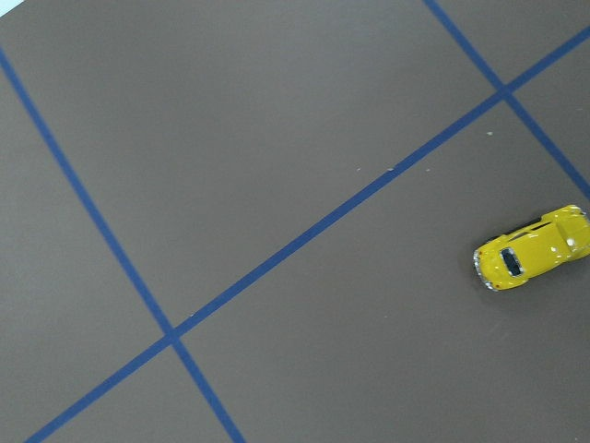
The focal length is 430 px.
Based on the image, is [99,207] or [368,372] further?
[99,207]

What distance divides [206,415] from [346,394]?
0.439ft

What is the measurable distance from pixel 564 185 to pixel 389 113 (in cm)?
18.1

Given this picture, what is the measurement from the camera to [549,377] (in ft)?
1.29

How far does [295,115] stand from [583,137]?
0.922 ft

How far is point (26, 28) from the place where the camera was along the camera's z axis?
0.46 meters

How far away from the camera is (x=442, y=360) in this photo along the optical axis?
0.40 meters

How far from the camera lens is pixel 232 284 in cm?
41.6

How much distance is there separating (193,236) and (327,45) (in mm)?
236

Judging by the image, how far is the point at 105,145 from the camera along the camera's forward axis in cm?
43.8

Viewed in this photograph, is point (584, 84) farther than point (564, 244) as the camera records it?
Yes

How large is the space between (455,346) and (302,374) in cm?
14.5

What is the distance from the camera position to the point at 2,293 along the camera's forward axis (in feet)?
1.40

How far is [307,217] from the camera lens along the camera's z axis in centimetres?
41.9

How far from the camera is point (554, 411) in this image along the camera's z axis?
389mm

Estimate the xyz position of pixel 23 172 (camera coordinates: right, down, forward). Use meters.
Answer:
(-0.280, -0.053, 0.440)

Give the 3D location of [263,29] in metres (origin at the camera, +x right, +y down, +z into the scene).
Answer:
(-0.033, -0.199, 0.442)

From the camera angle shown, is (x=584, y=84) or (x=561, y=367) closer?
(x=561, y=367)

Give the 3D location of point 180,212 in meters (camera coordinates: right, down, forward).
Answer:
(-0.114, -0.011, 0.426)

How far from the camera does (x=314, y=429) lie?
398mm

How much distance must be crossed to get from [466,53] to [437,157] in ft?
0.36
